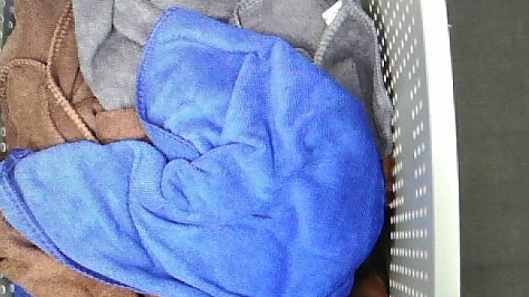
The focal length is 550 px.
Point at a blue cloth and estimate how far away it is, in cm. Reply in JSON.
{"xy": [243, 218], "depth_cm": 33.8}
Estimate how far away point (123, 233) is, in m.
0.342
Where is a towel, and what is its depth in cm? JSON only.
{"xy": [119, 3], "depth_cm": 33.1}
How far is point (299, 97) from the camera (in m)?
0.326
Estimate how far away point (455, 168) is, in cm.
24.3
